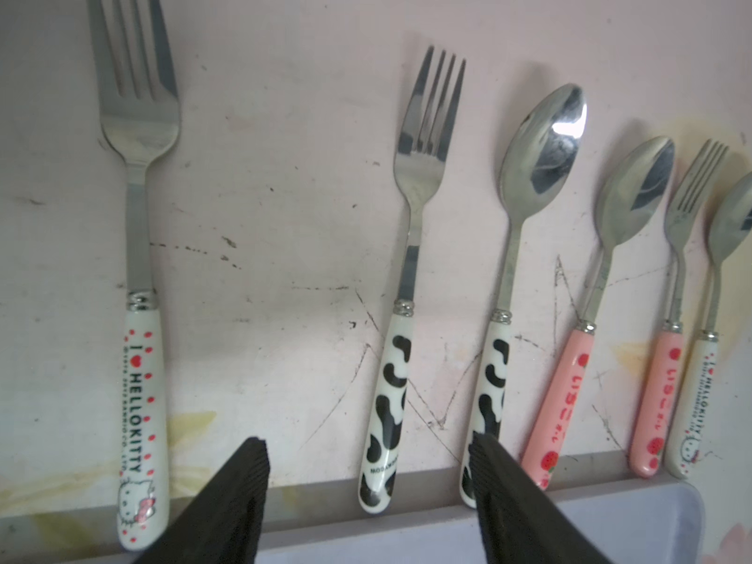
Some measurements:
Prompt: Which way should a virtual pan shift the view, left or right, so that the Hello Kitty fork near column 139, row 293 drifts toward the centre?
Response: left

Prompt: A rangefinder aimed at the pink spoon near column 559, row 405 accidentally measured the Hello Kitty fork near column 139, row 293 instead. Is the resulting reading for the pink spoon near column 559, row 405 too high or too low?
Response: too low

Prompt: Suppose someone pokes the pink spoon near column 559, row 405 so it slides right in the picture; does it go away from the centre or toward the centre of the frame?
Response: away from the centre

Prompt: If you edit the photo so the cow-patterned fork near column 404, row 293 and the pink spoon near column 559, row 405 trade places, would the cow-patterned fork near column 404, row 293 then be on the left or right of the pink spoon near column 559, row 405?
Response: right

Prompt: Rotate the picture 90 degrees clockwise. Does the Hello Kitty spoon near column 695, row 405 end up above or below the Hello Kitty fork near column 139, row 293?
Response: below

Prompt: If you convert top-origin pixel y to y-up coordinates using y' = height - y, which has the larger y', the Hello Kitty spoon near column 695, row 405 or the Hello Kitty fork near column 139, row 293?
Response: the Hello Kitty fork

